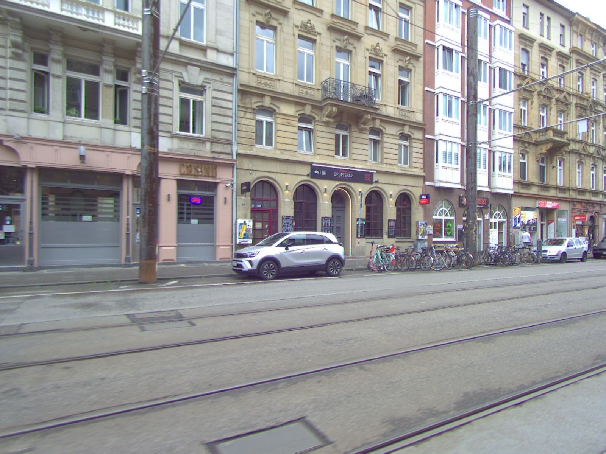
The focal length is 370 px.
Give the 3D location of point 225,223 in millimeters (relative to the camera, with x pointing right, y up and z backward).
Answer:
(-3386, 168, -16324)

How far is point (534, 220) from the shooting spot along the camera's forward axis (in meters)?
28.3

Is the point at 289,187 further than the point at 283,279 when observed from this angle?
Yes

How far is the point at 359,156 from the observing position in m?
20.0

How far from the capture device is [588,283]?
9111 mm

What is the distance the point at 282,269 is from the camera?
42.6 ft

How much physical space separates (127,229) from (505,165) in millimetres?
24092

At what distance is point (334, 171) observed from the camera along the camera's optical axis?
19.1 meters

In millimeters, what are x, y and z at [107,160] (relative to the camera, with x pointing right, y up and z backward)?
(-7215, 2356, -13865)

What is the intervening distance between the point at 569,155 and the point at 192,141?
30790 mm

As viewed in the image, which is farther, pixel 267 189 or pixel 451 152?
pixel 451 152

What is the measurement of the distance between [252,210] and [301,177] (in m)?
3.05

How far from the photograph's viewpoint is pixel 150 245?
36.5ft

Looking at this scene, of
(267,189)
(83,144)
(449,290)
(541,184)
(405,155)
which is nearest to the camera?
(449,290)

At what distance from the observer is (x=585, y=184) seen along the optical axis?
1262 inches

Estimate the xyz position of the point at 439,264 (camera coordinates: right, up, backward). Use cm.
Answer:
(570, -149, -1545)

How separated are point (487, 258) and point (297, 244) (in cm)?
1166

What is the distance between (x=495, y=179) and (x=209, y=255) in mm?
19966

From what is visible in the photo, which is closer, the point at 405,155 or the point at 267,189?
the point at 267,189

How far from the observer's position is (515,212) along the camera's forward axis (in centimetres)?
2714

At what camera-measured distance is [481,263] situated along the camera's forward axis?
1587cm

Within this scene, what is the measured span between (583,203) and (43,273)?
38302 mm

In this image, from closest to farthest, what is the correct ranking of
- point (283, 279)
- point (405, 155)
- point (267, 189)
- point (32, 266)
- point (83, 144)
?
1. point (283, 279)
2. point (32, 266)
3. point (83, 144)
4. point (267, 189)
5. point (405, 155)
